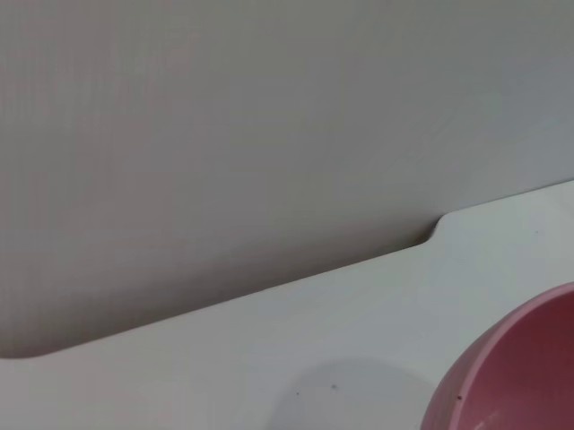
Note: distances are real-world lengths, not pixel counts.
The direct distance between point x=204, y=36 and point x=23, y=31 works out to 7 cm.
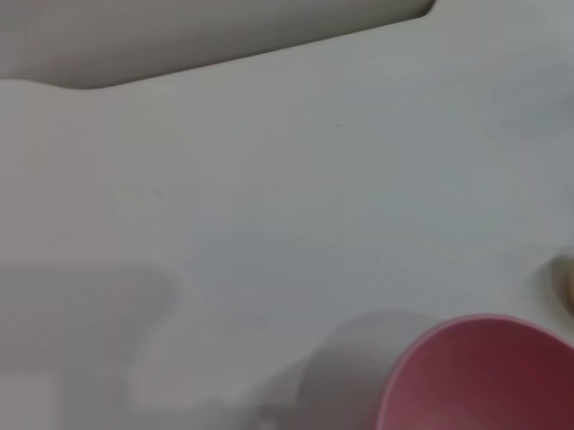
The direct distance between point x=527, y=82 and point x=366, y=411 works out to 34 cm.
